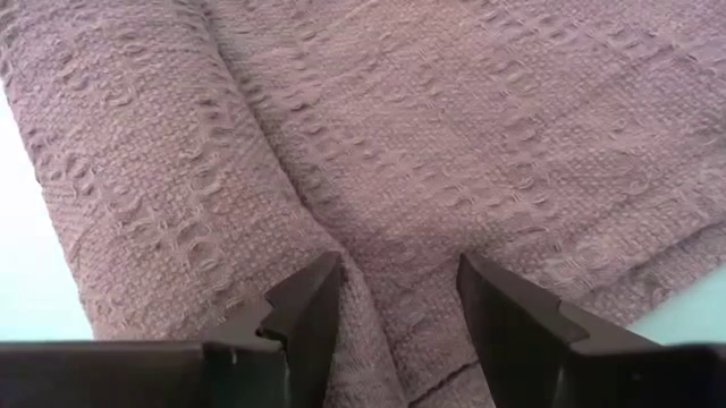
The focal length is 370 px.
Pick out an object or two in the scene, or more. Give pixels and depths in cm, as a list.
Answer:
- towel (455,147): 12.9 cm

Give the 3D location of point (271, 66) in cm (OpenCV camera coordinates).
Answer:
(-3.7, -5.6, 14.7)

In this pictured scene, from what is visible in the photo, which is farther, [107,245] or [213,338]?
[107,245]

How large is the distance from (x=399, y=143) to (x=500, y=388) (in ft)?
0.271

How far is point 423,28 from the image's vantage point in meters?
0.147

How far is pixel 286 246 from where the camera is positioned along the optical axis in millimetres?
103

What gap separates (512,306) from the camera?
7.4cm

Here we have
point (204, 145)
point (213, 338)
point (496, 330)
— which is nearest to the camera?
point (213, 338)

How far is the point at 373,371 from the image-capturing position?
0.092 meters

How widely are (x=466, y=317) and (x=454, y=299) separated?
0.039 feet

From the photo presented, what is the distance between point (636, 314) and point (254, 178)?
0.390ft

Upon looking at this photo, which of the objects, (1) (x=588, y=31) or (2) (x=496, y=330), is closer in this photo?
(2) (x=496, y=330)

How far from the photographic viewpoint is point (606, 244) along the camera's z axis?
110 mm

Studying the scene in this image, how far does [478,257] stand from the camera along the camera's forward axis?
0.099m

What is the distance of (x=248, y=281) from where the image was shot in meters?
0.098

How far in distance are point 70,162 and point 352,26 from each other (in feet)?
0.367

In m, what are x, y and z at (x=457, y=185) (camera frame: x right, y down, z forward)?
(0.031, -0.007, 0.122)

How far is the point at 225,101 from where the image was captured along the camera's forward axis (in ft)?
0.402
